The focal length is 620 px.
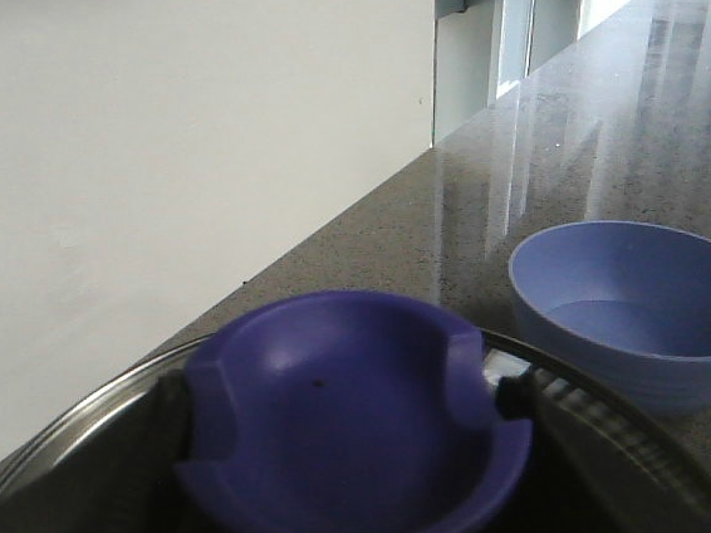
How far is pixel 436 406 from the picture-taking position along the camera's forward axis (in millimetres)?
110

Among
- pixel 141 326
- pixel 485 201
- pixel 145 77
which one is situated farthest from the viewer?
pixel 485 201

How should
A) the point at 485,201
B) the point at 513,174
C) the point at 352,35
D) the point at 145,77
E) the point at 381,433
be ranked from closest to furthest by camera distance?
the point at 381,433, the point at 145,77, the point at 352,35, the point at 485,201, the point at 513,174

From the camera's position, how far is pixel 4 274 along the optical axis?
32.0 centimetres

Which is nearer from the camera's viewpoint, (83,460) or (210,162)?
(83,460)

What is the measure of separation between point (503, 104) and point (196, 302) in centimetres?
58.6

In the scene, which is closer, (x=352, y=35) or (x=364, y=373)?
(x=364, y=373)

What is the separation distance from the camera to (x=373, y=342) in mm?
122

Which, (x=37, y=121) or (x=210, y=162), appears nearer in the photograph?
(x=37, y=121)

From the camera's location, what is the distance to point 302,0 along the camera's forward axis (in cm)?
46.5

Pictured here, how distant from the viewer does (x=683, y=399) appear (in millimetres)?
335

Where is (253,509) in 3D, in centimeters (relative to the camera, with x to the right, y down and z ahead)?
(-1.4, 3.3, 8.7)

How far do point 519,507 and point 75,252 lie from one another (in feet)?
1.038

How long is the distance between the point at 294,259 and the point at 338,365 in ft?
1.346

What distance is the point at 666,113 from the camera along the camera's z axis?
80.6cm

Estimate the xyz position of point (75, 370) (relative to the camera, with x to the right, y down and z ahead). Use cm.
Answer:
(-16.8, 6.2, 37.6)

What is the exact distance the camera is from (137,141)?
36.9cm

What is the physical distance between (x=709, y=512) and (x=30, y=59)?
32.6 centimetres

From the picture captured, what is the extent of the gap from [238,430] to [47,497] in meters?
0.034

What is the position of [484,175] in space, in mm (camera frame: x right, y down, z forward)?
(139, -98, 664)

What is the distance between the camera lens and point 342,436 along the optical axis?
107 mm

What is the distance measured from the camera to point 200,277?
0.447 metres

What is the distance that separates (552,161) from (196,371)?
0.645 m
